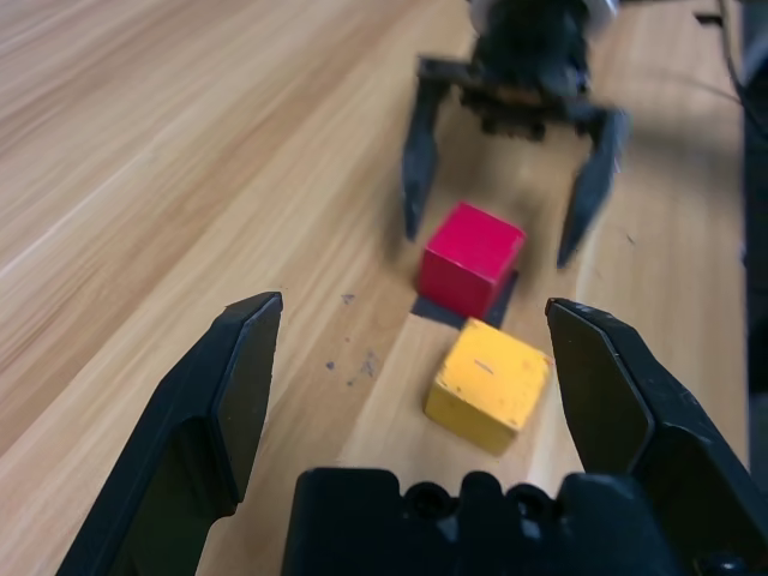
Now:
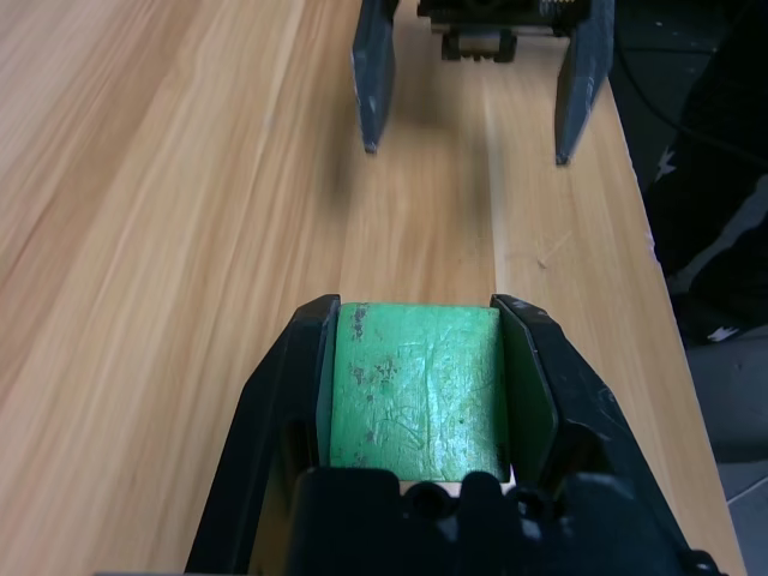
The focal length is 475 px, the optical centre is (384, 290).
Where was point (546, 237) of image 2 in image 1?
[640, 221]
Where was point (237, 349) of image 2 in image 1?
[372, 232]
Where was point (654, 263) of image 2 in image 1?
[740, 268]
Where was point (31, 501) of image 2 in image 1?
[218, 280]
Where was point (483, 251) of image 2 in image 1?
hidden
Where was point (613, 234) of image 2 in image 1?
[704, 234]
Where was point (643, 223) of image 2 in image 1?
[737, 233]
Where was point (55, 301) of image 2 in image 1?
[258, 175]
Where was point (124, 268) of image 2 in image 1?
[308, 165]
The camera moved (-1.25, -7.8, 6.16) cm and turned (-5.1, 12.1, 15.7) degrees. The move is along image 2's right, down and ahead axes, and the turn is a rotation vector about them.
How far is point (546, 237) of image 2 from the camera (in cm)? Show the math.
In image 1: (640, 221)
Lens distortion: small
Without the rotation = (640, 221) rotated by (5.1, -12.1, -15.7) degrees = (496, 135)
Parallax in y = 135 - 237 = -102 px
Pixels from centre = 135 - 290 = -155 px
Depth = (focal length * move down - pixels from centre * move ahead) / parallax = (475 * (-7.8) - (-155) * 6.16) / (-102) = (-3705 - (-954.8)) / (-102) = -2750.2 / (-102) = 27.0 cm
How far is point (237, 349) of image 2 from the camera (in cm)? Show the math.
In image 1: (372, 232)
Lens distortion: small
Without the rotation = (372, 232) rotated by (5.1, -12.1, -15.7) degrees = (248, 206)
Parallax in y = 206 - 349 = -143 px
Pixels from centre = 206 - 290 = -84 px
Depth = (focal length * move down - pixels from centre * move ahead) / parallax = (475 * (-7.8) - (-84) * 6.16) / (-143) = (-3705 - (-517.44)) / (-143) = -3187.56 / (-143) = 22.3 cm
